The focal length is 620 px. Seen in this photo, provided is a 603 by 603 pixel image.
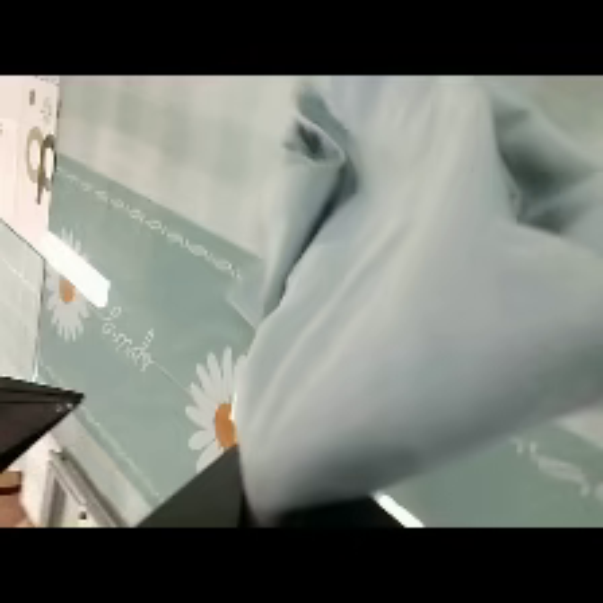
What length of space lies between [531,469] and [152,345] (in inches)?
14.61

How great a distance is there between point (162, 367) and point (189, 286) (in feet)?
0.297

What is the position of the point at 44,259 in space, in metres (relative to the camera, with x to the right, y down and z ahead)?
(-0.272, -0.095, 0.774)

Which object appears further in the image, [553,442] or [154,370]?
[154,370]

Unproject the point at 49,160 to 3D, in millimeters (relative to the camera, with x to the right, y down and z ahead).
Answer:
(-249, -206, 727)

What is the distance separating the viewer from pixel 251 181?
1.467 feet

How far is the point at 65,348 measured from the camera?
745 mm

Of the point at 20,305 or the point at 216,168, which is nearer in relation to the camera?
the point at 216,168

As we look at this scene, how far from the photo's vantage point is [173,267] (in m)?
0.541

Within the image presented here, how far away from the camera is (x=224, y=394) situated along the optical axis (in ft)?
1.636

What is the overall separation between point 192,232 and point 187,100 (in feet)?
0.345

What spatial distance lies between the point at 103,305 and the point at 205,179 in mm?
226

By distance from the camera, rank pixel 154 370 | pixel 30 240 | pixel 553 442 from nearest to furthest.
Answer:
pixel 553 442, pixel 154 370, pixel 30 240

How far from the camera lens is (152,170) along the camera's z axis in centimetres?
55.3

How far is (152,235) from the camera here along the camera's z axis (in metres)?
0.565

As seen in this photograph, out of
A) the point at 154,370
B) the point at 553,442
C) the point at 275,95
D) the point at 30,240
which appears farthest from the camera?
the point at 30,240

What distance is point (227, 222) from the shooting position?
1.559 feet

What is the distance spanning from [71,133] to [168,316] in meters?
0.268

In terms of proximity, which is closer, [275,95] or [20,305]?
[275,95]

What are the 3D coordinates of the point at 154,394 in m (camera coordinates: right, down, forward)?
(-0.102, 0.057, 0.588)

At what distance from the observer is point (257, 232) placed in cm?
44.7

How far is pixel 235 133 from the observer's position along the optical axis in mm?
455

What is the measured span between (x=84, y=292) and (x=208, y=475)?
0.567 m
